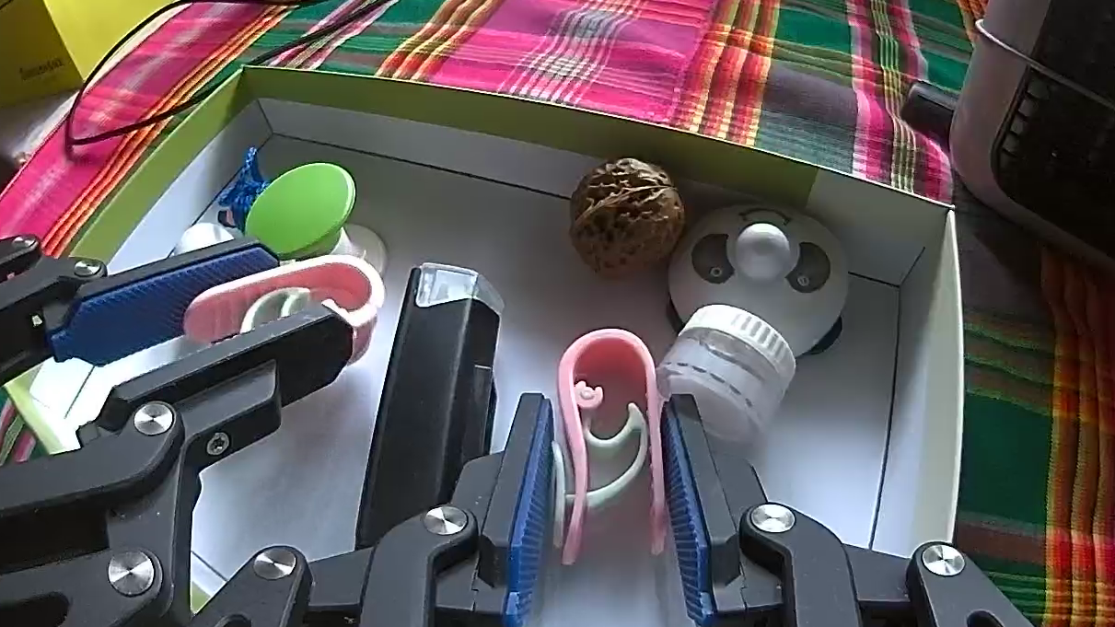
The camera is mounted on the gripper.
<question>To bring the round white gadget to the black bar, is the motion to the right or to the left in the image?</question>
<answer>Left</answer>
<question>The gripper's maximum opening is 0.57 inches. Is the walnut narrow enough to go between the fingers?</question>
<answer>No</answer>
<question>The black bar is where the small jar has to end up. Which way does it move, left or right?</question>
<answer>Left</answer>
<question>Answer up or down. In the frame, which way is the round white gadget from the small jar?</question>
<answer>Up</answer>
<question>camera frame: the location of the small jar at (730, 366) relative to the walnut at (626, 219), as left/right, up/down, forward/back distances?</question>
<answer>Right by 0.8 inches; down by 1.2 inches; back by 0.9 inches</answer>
